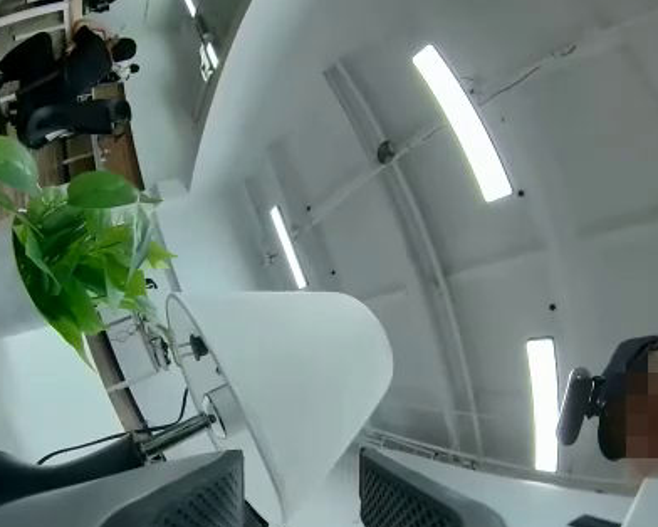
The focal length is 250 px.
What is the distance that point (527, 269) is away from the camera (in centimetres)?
213.9

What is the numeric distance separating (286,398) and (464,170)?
9.489ft

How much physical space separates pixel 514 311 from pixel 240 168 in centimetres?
461.1

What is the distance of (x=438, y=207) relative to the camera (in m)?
2.714

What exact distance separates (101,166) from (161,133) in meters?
1.339

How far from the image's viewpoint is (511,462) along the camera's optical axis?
2.183 meters

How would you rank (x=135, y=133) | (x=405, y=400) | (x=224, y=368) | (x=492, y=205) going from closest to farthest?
(x=224, y=368) → (x=492, y=205) → (x=405, y=400) → (x=135, y=133)

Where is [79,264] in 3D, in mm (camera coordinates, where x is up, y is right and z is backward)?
(12, -216, -166)

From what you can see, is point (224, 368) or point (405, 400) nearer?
point (224, 368)

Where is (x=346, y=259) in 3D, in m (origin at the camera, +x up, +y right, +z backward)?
(0.064, 0.254, -3.693)

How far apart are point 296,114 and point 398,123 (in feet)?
5.648

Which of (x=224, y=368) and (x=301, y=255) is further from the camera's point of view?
(x=301, y=255)

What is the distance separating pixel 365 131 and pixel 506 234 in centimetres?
192.2

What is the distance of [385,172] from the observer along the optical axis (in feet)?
9.895

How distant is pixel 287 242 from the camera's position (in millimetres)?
3542

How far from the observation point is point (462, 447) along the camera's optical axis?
8.511 ft

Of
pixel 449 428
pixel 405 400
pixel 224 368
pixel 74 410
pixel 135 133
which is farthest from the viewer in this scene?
pixel 135 133

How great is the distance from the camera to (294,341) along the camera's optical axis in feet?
0.438

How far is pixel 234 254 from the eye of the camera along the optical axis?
14.964 feet

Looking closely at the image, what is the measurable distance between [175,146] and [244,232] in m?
2.181

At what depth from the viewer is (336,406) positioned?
0.430ft

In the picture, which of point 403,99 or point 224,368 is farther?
point 403,99

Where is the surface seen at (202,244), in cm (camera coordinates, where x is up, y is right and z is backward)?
(41.2, -223.0, -425.1)
